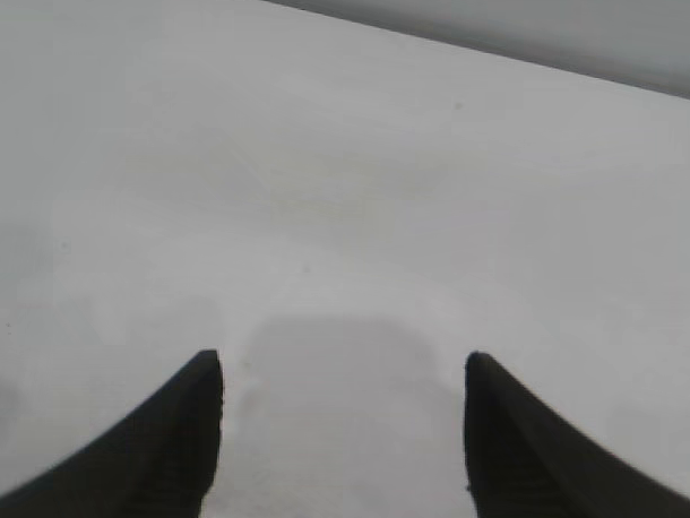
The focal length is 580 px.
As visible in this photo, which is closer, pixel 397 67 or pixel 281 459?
pixel 281 459

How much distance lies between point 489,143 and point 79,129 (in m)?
0.232

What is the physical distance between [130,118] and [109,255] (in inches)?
3.24

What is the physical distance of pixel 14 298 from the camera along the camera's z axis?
297 mm

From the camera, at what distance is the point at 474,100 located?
34.1 centimetres

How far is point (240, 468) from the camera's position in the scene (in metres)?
0.275

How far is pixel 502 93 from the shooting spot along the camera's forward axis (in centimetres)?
34.4

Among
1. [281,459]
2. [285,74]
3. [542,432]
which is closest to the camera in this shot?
[542,432]

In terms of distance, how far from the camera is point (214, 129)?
329 mm

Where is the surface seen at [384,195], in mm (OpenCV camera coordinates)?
(22, -35, 318)

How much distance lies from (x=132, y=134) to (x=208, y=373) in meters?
0.255

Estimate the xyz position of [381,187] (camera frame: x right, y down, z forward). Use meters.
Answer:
(0.020, -0.040, 0.320)

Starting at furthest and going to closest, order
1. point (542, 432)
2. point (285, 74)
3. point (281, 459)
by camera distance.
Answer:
point (285, 74), point (281, 459), point (542, 432)

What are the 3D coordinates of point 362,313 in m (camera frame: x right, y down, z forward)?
(0.009, 0.028, 0.298)

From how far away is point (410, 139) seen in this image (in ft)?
1.082

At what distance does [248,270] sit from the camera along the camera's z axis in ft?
0.996

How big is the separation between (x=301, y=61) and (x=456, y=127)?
10.1 centimetres

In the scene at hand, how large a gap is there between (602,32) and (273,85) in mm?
211

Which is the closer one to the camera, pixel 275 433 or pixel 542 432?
pixel 542 432

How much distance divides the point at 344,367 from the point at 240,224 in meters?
0.094

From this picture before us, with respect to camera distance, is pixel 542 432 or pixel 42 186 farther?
pixel 42 186

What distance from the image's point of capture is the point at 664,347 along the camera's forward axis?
294 mm

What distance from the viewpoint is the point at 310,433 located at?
0.280 metres
